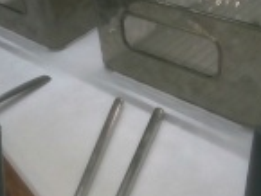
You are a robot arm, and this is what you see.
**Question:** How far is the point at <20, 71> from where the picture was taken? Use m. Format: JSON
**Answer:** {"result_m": 0.358}

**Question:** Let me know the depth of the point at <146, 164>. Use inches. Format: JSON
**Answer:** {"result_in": 10.0}

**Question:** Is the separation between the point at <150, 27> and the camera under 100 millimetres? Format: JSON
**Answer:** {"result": false}

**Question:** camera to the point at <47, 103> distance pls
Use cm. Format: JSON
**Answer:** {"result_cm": 31.6}

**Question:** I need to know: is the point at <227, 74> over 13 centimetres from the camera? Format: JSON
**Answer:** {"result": true}

